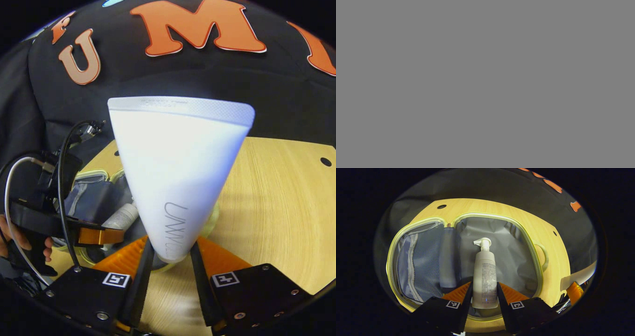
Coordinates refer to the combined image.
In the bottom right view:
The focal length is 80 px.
The estimated depth of the open suitcase at (499, 238) from the camera is 246 millimetres.
The distance from the open suitcase at (499, 238) to the pump bottle at (484, 277) is 168 millimetres.
In the comparison between the spot at pixel (496, 305) and the spot at pixel (531, 245), the closer to the camera is the spot at pixel (496, 305).
In the depth comparison of the pump bottle at (484, 277) and the spot at pixel (501, 301), the closer one is the spot at pixel (501, 301).
From where the picture was taken, the spot at pixel (455, 270) is about 134 millimetres away.
